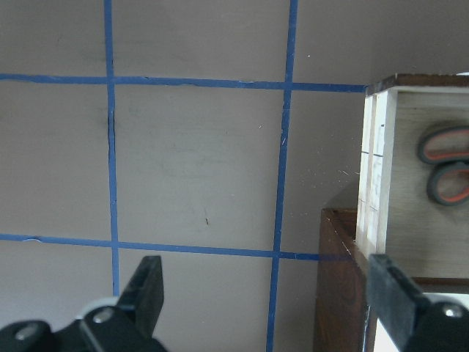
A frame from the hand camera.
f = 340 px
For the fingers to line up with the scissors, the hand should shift 0.183 m right.
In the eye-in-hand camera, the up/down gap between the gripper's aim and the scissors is 0.028 m up.
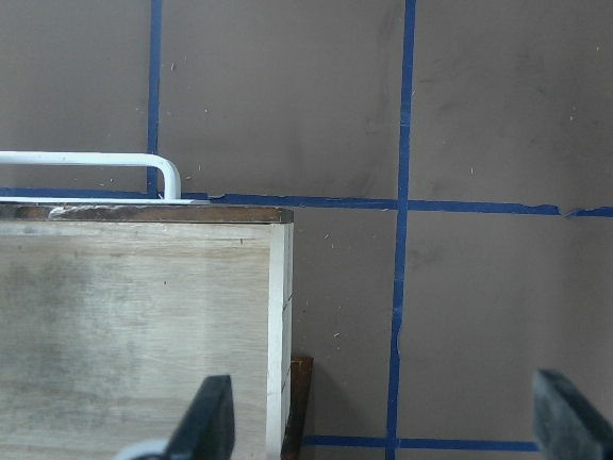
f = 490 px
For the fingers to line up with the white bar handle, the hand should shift 0.241 m left.
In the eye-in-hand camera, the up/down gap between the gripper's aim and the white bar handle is 0.073 m up.
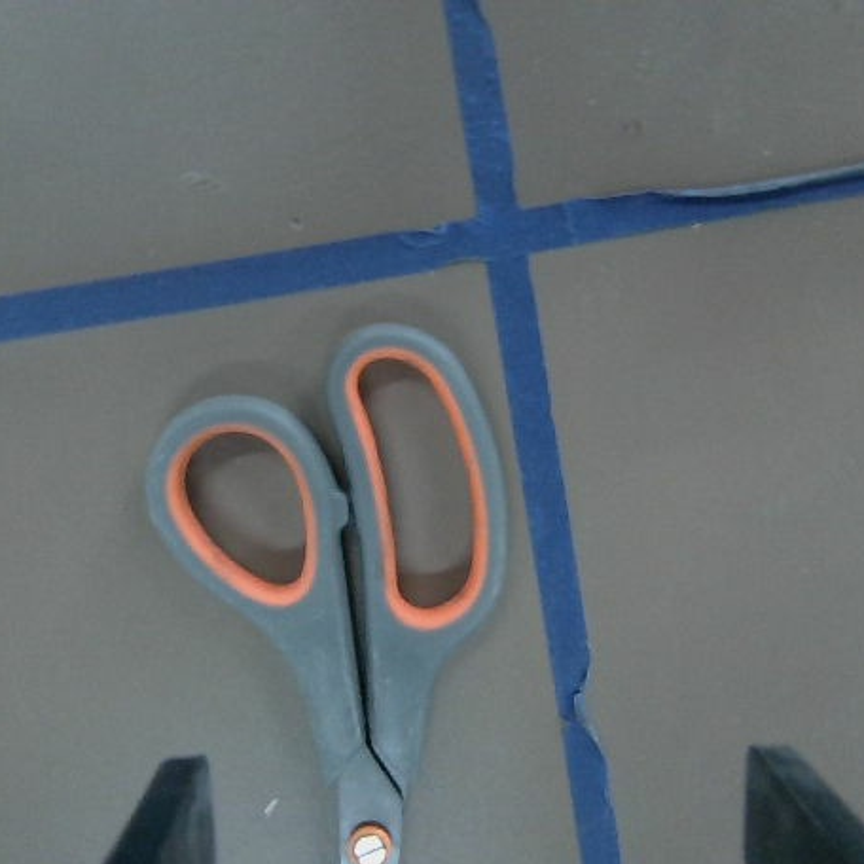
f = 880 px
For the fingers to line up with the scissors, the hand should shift 0.022 m left.
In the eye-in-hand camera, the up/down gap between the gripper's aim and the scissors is 0.004 m up.
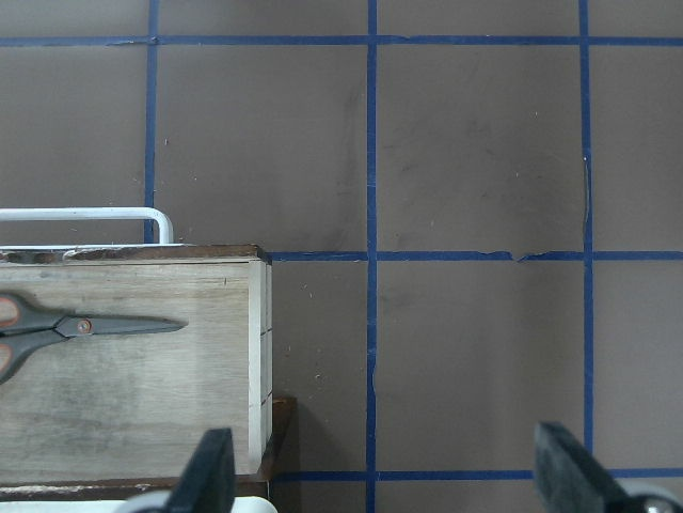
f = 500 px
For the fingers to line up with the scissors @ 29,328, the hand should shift 0.276 m left.
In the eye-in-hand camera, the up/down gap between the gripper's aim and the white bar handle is 0.069 m up.
